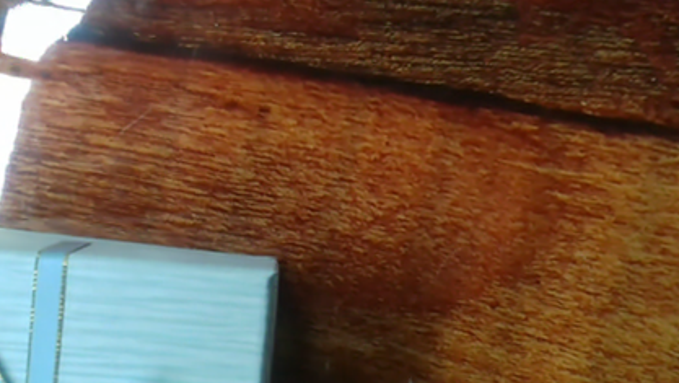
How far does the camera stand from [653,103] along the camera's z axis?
29.2cm

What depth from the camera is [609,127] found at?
11.57 inches

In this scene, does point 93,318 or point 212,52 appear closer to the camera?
point 93,318

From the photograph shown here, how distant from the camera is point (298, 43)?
313mm

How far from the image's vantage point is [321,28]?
31.2 cm

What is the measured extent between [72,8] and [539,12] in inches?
7.94

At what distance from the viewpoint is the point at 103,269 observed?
241 mm

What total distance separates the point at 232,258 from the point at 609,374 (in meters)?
0.16

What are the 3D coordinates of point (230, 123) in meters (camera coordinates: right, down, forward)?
(-0.047, -0.030, 0.318)

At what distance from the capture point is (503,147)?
11.82 inches

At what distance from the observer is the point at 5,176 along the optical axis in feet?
1.10

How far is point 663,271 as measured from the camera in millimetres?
290

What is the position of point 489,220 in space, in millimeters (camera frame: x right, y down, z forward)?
(61, 12, 301)

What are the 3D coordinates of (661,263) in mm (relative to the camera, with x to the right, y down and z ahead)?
(125, 28, 290)

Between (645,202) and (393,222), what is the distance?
0.321 feet

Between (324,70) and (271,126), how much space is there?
0.03m

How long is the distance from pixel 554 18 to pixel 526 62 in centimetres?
2.0

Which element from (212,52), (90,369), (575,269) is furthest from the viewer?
(212,52)

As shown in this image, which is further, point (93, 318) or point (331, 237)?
point (331, 237)

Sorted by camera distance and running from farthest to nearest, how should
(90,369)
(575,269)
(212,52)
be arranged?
(212,52) > (575,269) > (90,369)

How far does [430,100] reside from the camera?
0.30 m

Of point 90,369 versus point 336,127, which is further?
point 336,127

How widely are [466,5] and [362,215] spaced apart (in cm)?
9.5
